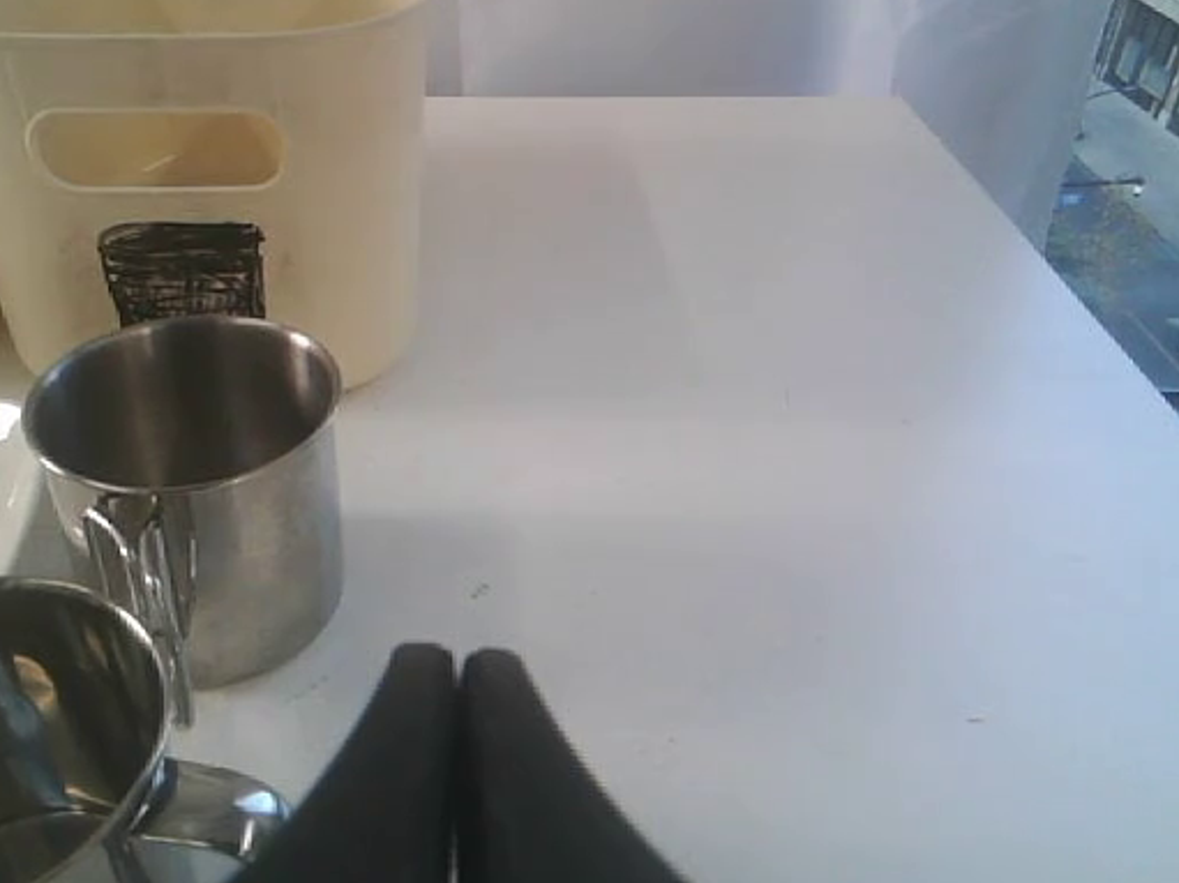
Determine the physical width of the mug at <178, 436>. about 8.0 centimeters
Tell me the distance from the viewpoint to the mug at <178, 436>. about 38.8 centimeters
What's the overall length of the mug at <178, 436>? about 11.7 centimeters
